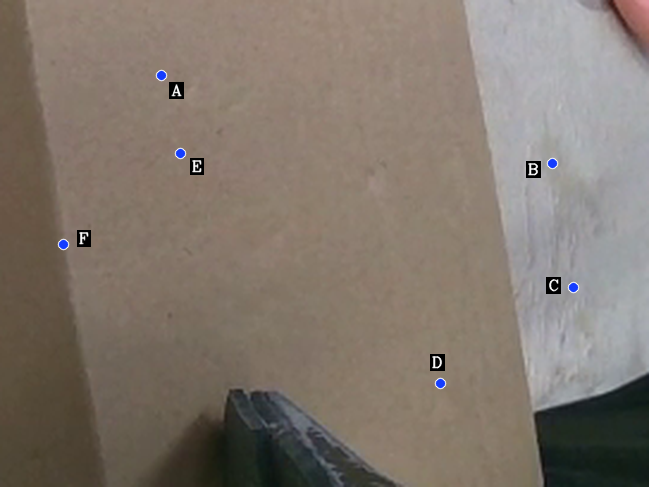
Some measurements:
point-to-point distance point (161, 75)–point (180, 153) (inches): 0.5
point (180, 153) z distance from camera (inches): 5.9
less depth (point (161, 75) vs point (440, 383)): point (161, 75)
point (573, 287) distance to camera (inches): 11.9
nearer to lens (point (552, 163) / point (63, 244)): point (63, 244)
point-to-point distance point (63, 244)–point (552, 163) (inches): 7.5
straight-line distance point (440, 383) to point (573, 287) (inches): 5.1
